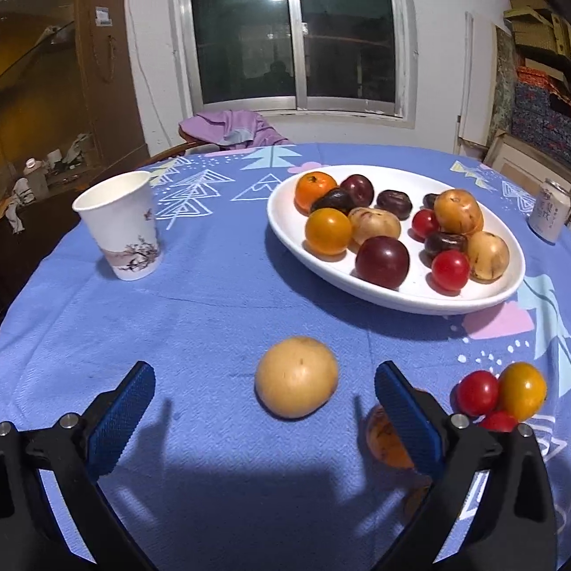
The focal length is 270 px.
Edge to edge, how wide is the tan round fruit at (296, 377)? (Unit: centimeters) A rough figure will do.
About 4 cm
Hey, which is nearer the camera, the brownish-orange fruit at (382, 439) or the white oval plate at (399, 296)?
The brownish-orange fruit
Depth-wise, the paper cup at (123, 224) or the tan round fruit at (296, 377): which comes first?
The tan round fruit
If I'm looking through this camera, how far away is the purple garment at (233, 127)? (Unit: centimeters) A rough figure will do.
About 90 cm
